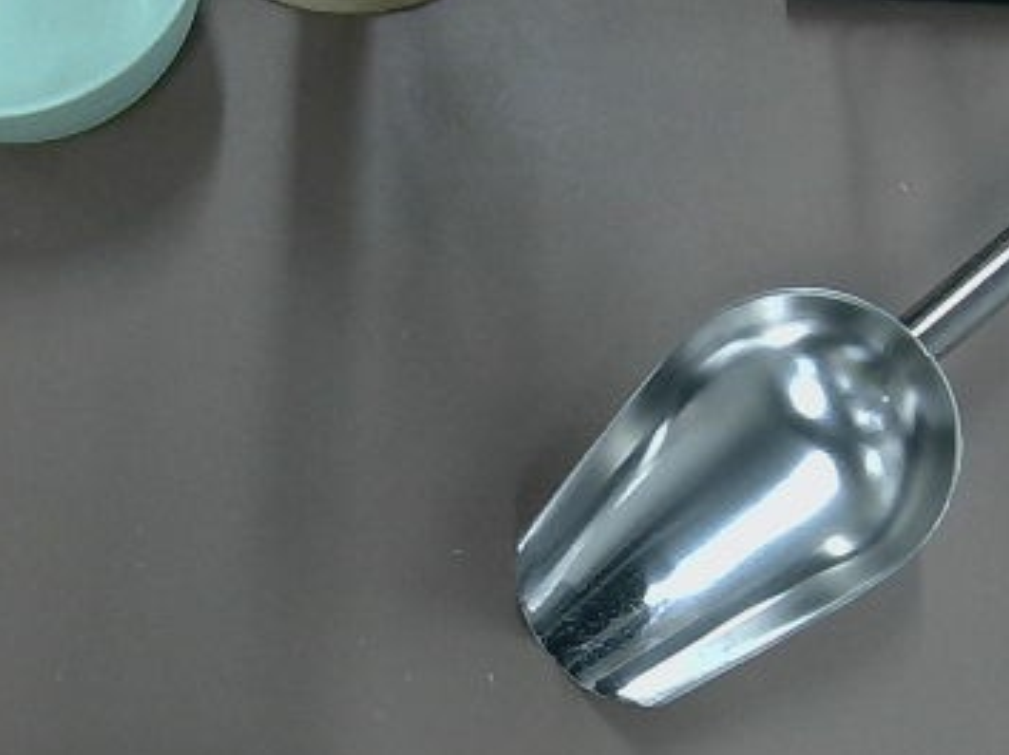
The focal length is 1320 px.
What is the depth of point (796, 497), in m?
0.420
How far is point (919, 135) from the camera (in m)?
0.468
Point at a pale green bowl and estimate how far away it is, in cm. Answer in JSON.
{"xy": [4, 1], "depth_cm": 46.5}
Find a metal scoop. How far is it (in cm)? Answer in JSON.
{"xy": [776, 465], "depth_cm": 42.1}
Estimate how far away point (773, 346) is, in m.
0.421
